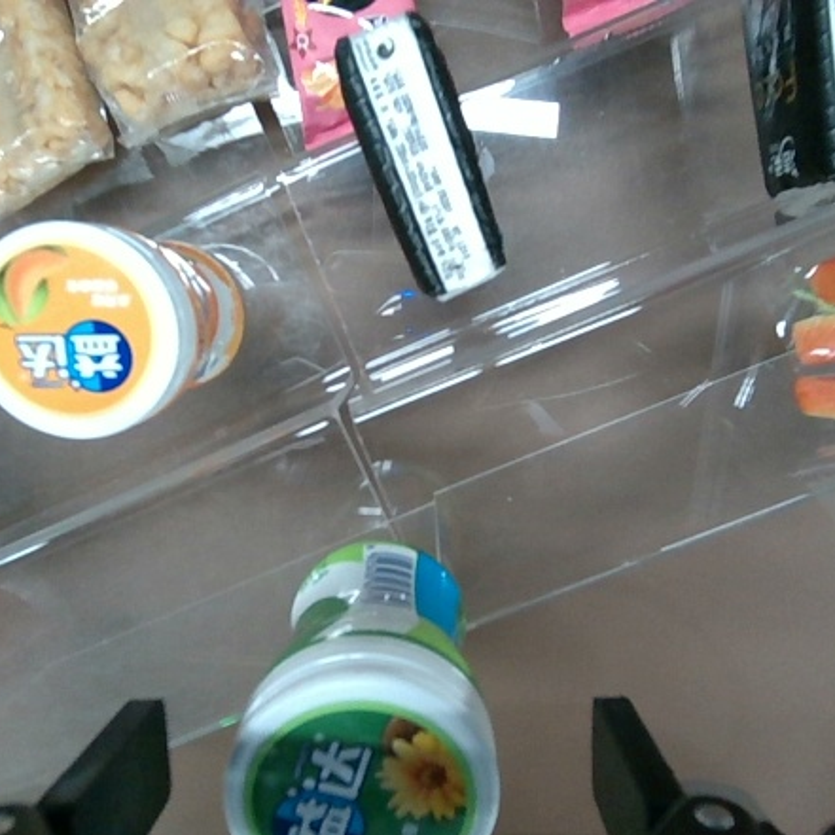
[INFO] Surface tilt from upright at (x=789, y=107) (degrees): 2
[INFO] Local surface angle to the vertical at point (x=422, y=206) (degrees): 82
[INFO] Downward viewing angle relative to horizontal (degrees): 81
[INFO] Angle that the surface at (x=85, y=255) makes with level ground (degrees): 8
